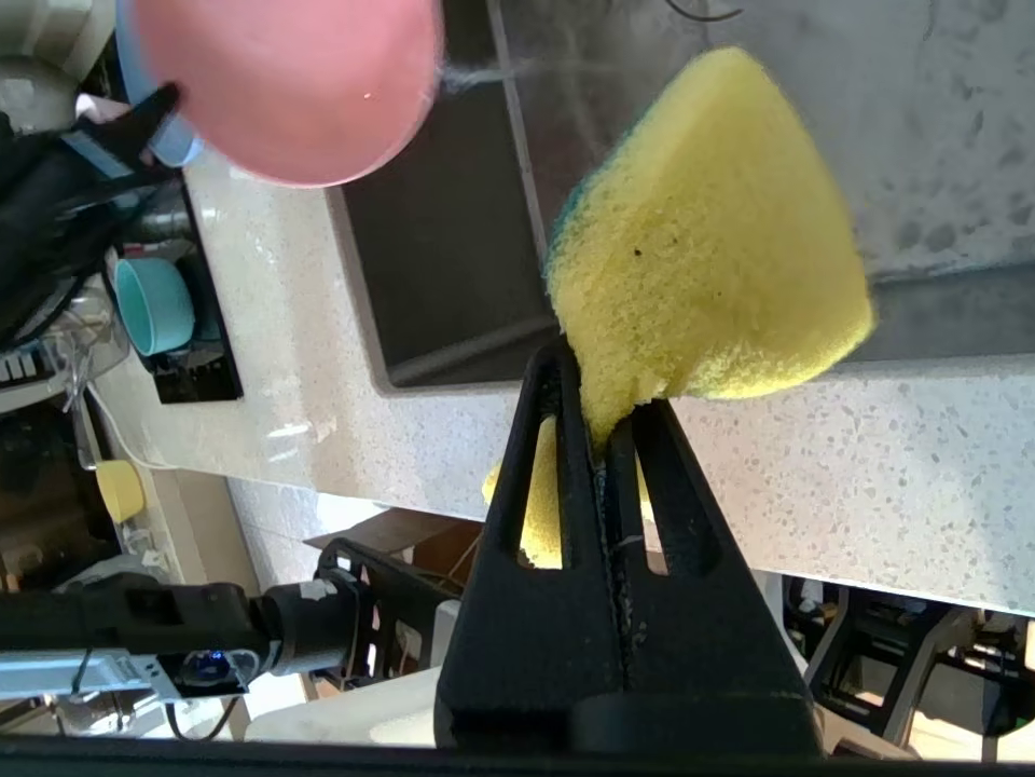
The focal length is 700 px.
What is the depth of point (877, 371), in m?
0.292
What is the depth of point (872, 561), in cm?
31.2
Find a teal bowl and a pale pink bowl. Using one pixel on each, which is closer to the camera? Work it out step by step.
Teal bowl: at (153, 292), depth ≈ 79.7 cm
Pale pink bowl: at (306, 73), depth ≈ 45.6 cm
Compare the depths: 45.6 < 79.7
Answer: pale pink bowl
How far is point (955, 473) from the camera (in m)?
0.277
